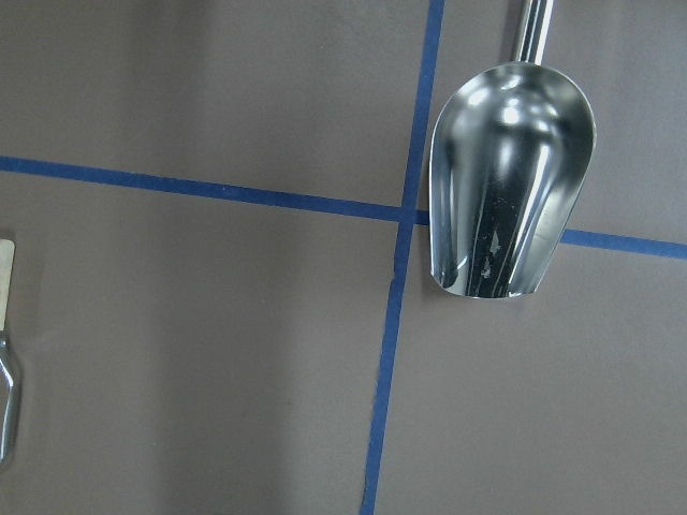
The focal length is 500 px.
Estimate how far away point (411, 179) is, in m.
0.34
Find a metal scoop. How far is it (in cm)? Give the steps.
Location: (513, 136)
Endpoints: (464, 295), (546, 36)
Span in the image = sqrt((546 - 464)^2 + (295 - 36)^2) = 272 px
Real span ≈ 16.5 cm
Distance = focal length * real span / span in the image = 500 * 16.5 / 272 = 30.3 cm
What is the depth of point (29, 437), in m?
0.34
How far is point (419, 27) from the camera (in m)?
0.34
